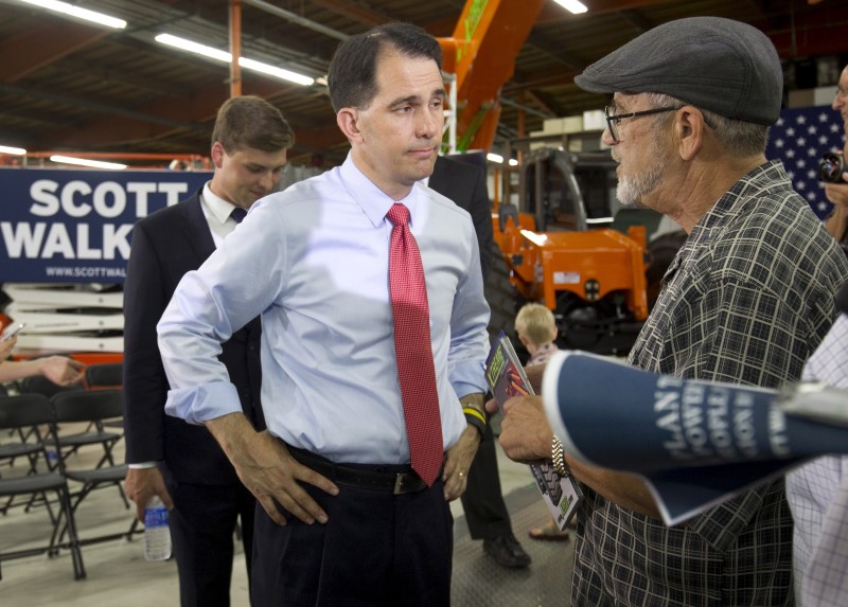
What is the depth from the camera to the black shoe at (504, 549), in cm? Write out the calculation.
Edge pixels: (485, 552), (527, 553)
Physical size across the line of sight: about 20.4 cm
Size in pixels = sqrt((527 - 485)^2 + (553 - 552)^2) = 42 px
Focal length: about 800 px
Depth = focal length * physical size / size in pixels = 800 * 20.4 / 42 = 388.6 cm
